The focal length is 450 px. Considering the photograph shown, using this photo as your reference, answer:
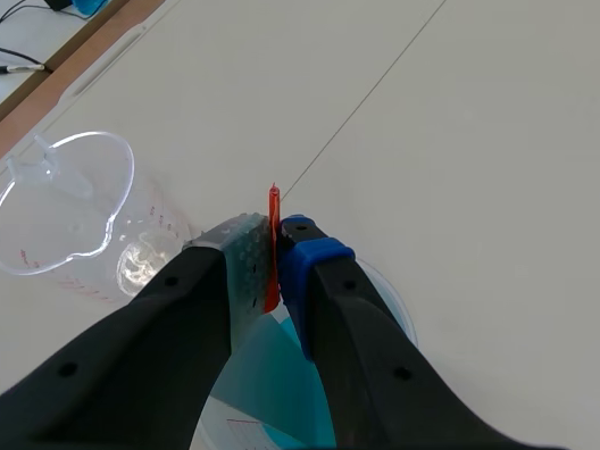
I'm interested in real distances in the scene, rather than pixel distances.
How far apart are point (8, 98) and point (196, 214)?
731 mm

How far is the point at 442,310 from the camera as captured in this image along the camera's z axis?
0.848 feet

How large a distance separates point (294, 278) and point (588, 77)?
0.988 ft

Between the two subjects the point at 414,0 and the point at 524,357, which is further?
the point at 414,0

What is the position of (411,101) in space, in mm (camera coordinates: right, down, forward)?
(85, -93, 332)

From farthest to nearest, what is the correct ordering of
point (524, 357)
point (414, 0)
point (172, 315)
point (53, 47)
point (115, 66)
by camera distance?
1. point (53, 47)
2. point (115, 66)
3. point (414, 0)
4. point (524, 357)
5. point (172, 315)

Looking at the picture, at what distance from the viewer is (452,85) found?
12.90 inches

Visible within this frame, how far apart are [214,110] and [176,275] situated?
315mm

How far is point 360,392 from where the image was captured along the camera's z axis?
0.066 meters

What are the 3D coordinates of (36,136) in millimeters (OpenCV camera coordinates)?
(-245, -82, 419)

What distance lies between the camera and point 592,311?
236 millimetres

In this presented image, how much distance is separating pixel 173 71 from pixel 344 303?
1.296 feet

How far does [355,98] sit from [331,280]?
0.915ft

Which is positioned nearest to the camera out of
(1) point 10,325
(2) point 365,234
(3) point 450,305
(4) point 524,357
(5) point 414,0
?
(4) point 524,357

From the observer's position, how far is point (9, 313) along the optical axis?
343 millimetres

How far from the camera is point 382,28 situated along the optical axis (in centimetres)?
37.4

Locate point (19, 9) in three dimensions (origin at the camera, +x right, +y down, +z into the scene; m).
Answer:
(-0.619, -0.477, 0.990)

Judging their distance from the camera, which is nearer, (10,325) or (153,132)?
(10,325)

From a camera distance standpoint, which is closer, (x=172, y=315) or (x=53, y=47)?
(x=172, y=315)

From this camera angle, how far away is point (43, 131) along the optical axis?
425mm

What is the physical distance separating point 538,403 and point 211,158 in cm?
27.8

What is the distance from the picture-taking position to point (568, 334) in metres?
0.234

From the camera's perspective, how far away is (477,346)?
24.5 cm
